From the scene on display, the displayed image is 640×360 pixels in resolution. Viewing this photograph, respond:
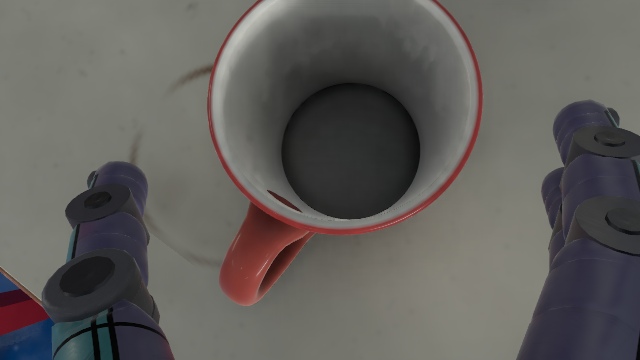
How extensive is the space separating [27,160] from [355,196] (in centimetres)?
18.1

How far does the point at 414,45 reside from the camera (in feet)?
0.490

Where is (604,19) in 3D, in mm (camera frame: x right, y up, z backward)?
(141, 80, -213)

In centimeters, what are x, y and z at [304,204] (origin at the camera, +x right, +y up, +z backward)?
(-0.7, -1.1, -19.9)

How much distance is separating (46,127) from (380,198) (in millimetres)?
187

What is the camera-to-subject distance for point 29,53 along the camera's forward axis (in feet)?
0.795

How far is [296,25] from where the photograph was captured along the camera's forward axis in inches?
5.82

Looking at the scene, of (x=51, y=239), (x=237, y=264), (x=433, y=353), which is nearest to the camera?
(x=237, y=264)

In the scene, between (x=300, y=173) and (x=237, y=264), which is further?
(x=300, y=173)

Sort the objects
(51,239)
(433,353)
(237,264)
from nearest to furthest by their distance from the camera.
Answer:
(237,264)
(433,353)
(51,239)

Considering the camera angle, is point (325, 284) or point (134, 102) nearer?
point (325, 284)

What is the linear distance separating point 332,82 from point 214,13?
0.263 ft

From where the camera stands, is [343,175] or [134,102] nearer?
[343,175]

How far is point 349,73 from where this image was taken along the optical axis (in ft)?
0.661

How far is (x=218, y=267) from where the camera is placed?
0.716 feet

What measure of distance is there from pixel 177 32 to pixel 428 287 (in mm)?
188

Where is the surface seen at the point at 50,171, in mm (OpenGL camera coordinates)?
(-147, 5, -233)

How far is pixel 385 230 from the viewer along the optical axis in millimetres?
212

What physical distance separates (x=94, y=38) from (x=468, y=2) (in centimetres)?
20.4

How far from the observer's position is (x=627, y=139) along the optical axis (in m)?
0.070

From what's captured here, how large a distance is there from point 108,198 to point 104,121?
6.80 inches

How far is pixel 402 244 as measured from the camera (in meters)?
0.210

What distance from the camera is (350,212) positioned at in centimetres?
20.8
